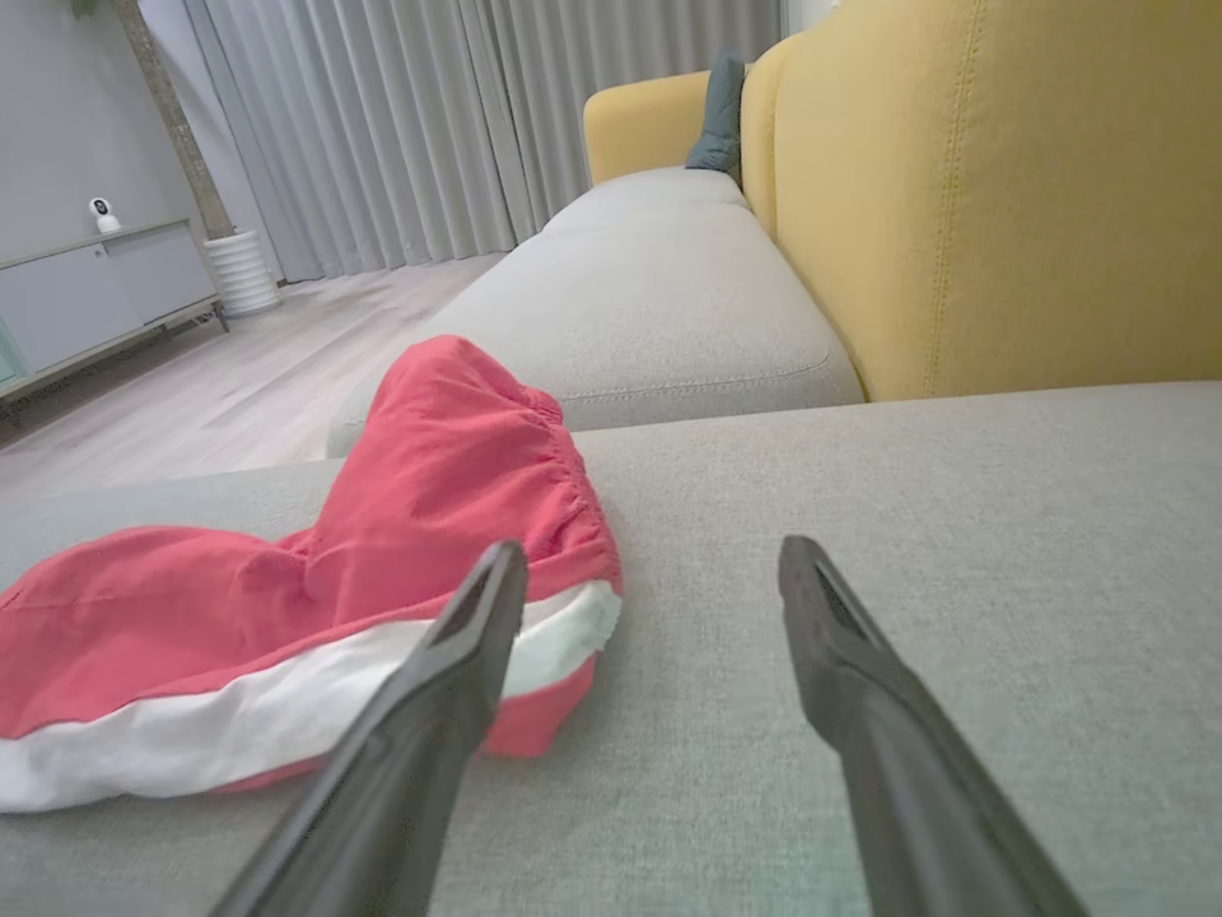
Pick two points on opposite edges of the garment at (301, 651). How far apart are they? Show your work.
True size ≈ 22.3 cm
Edges: (28, 811), (589, 484)
Apparent size = √((589 - 28)² + (811 - 484)²) = 649 px
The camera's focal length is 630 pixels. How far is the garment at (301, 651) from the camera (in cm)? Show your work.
Depth = focal length × true size / apparent size = 630 × 22.3 / 649 = 21.6 cm
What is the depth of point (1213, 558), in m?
0.23
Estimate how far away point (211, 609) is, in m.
0.22
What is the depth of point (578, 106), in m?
3.21
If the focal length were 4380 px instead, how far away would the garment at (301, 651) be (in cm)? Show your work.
Depth = focal length × true size / apparent size = 4380 × 22.3 / 649 = 150.5 cm
